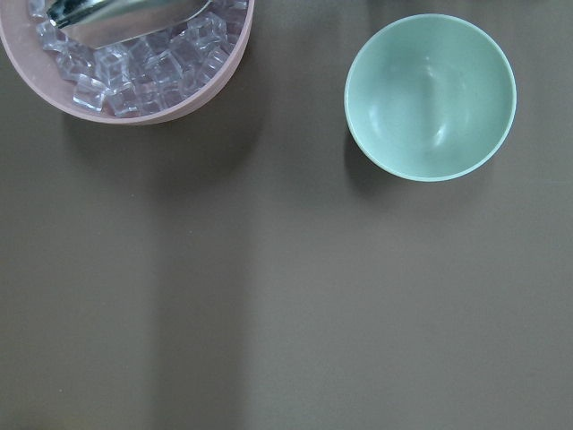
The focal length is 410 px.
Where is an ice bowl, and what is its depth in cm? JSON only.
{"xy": [126, 64], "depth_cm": 34.6}
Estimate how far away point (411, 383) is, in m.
0.387
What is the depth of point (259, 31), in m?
0.402
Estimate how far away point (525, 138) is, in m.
0.385
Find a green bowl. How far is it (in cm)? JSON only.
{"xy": [430, 98], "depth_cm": 38.2}
